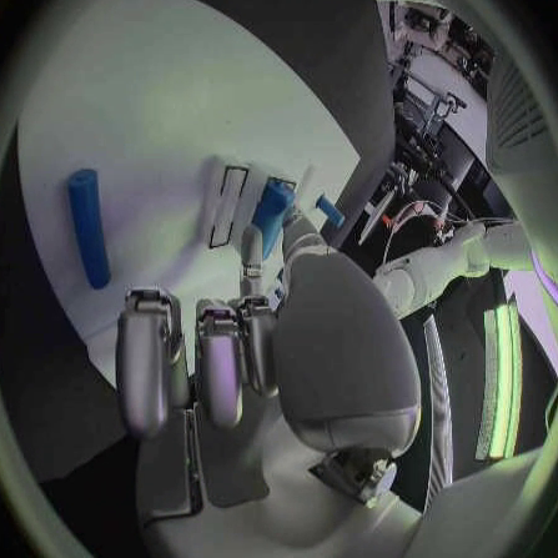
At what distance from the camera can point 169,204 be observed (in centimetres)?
8.7

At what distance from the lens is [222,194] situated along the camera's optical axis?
4.01 inches

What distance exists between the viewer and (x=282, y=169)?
0.475ft

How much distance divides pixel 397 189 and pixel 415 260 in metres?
1.200

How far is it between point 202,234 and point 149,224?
0.148ft

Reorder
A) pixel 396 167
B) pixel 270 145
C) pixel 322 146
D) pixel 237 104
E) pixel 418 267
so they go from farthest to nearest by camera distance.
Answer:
pixel 396 167, pixel 418 267, pixel 322 146, pixel 270 145, pixel 237 104

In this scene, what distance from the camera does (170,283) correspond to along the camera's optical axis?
125 millimetres

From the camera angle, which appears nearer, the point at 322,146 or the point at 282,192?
the point at 282,192

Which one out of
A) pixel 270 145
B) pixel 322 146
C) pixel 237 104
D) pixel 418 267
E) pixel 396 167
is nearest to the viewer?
pixel 237 104

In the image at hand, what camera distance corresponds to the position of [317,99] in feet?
0.376

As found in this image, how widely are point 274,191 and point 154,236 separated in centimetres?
8.7

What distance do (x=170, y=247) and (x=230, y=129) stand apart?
77mm

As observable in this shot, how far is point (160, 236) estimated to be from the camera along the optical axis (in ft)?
0.310

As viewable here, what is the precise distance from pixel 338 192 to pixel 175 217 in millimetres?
282

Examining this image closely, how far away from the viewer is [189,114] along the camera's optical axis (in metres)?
0.064

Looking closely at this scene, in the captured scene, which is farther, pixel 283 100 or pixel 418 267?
pixel 418 267

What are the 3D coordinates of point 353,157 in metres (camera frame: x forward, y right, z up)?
(0.242, 0.128, 0.166)

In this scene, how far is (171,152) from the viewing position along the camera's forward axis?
7.0cm

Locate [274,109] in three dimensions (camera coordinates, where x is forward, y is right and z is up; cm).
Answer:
(9.7, -0.4, 9.8)

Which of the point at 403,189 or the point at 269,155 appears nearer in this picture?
the point at 269,155

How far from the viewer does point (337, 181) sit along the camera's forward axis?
0.829 ft

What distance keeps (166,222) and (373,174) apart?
0.513 metres

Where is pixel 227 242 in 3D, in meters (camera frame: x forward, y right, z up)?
(0.136, -0.043, 0.024)
